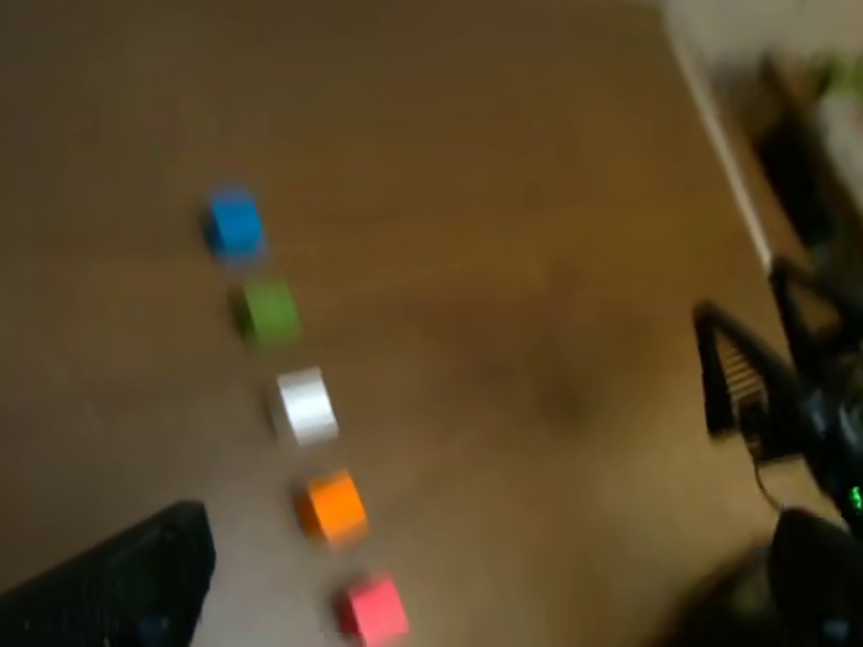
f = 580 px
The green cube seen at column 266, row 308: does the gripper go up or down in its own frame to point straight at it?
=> down
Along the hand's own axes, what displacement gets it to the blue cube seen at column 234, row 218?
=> 16.8 centimetres left, 2.5 centimetres down and 26.2 centimetres forward
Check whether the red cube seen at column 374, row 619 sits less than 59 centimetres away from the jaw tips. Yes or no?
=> yes
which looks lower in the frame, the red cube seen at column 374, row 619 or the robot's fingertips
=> the red cube seen at column 374, row 619
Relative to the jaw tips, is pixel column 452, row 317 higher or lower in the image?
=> higher
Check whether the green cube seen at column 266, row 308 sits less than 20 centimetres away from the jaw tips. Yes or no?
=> no
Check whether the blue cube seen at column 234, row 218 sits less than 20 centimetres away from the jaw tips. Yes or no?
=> no
